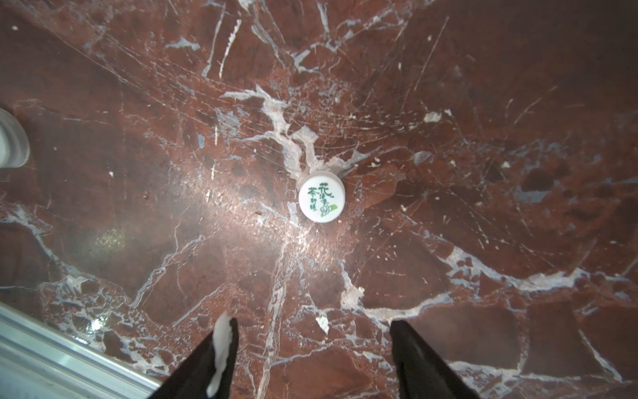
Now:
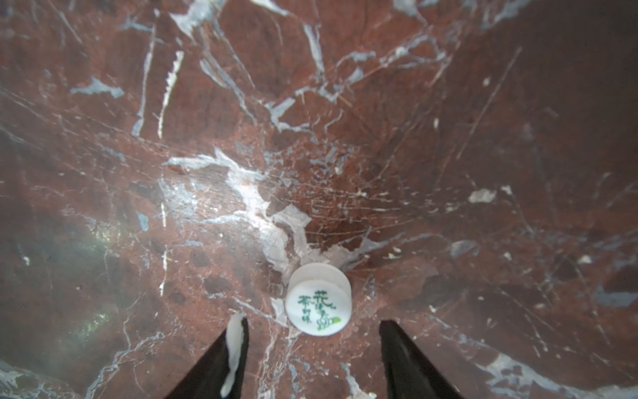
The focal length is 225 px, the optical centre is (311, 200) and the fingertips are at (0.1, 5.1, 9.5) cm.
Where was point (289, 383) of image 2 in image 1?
[298, 280]
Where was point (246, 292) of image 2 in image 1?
[269, 198]
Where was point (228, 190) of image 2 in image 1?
[262, 115]
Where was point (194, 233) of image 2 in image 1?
[236, 149]
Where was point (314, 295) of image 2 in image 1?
[319, 187]
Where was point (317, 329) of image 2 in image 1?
[320, 216]
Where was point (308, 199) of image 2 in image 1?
[317, 122]
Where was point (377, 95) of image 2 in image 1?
[362, 47]
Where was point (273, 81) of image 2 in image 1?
[297, 39]
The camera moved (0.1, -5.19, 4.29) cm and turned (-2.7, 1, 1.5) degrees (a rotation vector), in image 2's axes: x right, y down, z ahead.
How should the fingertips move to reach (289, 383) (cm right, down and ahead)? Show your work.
Match in image 1: (298, 280)
Lens distortion: small
Corrected for the turn = (298, 280) rotated by (2.7, -1, -1.5) degrees = (296, 269)
Disparity in y = 269 − 383 = -114 px
Pixels from centre = 269 − 200 = 69 px
Depth = (focal length × move down − pixels from centre × move ahead) / disparity = (225 × (-5.19) − 69 × 4.29) / (-114) = (-1167.75 − 296.01) / (-114) = -1463.76 / (-114) = 12.8 cm
Right of the camera ≈ -1.3 cm
Down from the camera ≈ 9.7 cm
Offset = (right, down, depth) − fingertips = (-1.3, 9.7, 12.8) − (0.1, 5.1, 9.5) = (-1.4, 4.6, 3.3) cm
Is that point where the fingertips would close? no
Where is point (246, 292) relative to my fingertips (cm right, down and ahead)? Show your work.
Match in image 1: (269, 198)
Lens distortion: small
Corrected for the turn = (269, 198) rotated by (2.7, -1, -1.5) degrees = (265, 189)
Disparity in y = 189 − 292 = -103 px
Pixels from centre = 189 − 200 = -11 px
Depth = (focal length × move down − pixels from centre × move ahead) / disparity = (225 × (-5.19) − (-11) × 4.29) / (-103) = (-1167.75 − (-47.19)) / (-103) = -1120.56 / (-103) = 10.9 cm
Right of the camera ≈ -3.2 cm
Down from the camera ≈ 4.2 cm
Offset = (right, down, depth) − fingertips = (-3.2, 4.2, 10.9) − (0.1, 5.1, 9.5) = (-3.3, -0.9, 1.4) cm
Is that point where the fingertips would close? no
